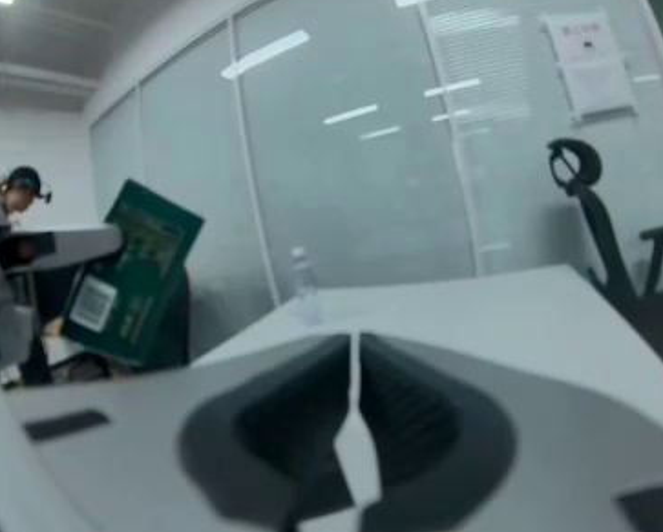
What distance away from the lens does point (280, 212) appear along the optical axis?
1434 millimetres

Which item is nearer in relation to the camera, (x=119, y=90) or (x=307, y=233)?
(x=307, y=233)

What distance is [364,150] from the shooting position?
1.16 meters

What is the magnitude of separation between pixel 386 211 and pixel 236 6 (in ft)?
5.16

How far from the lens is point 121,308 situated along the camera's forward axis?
0.719ft

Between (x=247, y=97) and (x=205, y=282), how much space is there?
1.22 m

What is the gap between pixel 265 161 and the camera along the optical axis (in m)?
1.39

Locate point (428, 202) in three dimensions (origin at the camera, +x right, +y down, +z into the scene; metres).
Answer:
(0.417, -0.266, 1.110)

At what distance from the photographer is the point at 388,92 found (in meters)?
1.03

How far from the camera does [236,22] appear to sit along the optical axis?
48.12 inches

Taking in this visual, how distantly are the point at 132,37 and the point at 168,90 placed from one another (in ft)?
3.23

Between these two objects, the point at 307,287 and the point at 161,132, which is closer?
the point at 307,287

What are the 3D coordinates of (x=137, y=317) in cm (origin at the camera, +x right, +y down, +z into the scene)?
(-17.1, 5.2, 22.6)

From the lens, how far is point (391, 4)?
88.2 cm

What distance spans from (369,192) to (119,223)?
1.10m

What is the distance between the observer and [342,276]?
1387mm

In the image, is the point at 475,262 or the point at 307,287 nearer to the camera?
the point at 307,287

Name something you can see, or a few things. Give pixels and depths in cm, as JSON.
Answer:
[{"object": "small bottle", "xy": [300, 275], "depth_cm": 80.6}, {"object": "lifted pack", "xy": [132, 267], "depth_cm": 22.0}]
